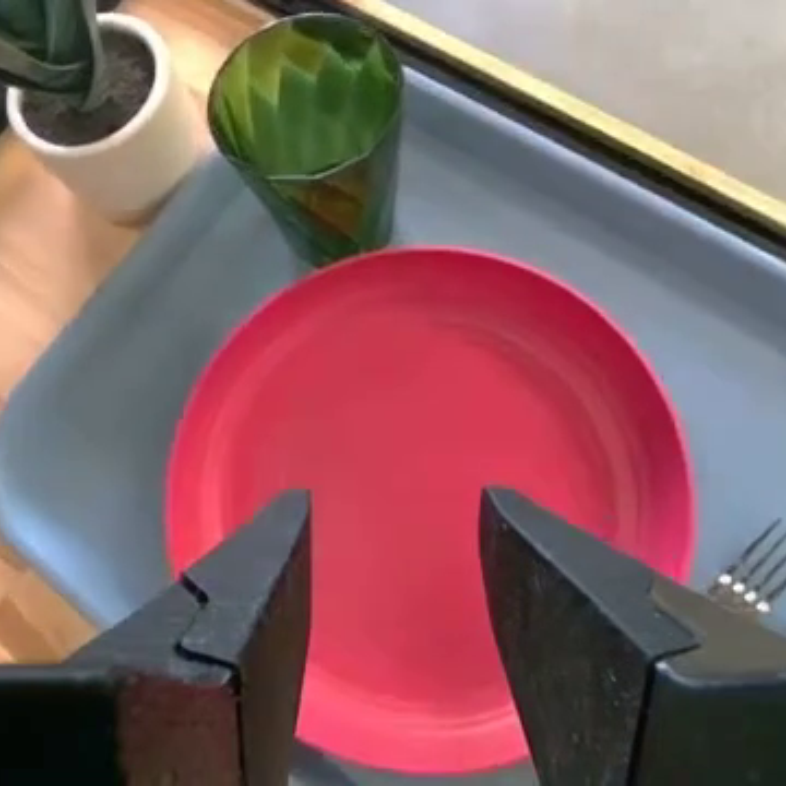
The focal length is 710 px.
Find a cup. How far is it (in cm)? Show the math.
Pixel: (311, 79)
Edge pixels: (251, 189), (402, 77)
Apparent size = √((402 - 251)² + (189 - 77)²) = 188 px
Physical size ≈ 8.3 cm
Depth = focal length · physical size / apparent size = 710 · 8.3 / 188 = 31.3 cm
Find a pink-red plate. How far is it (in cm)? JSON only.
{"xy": [426, 378], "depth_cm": 38.3}
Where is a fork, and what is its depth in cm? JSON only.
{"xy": [747, 590], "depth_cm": 33.9}
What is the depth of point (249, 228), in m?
0.432
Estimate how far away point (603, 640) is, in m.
0.068
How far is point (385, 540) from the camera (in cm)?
36.5
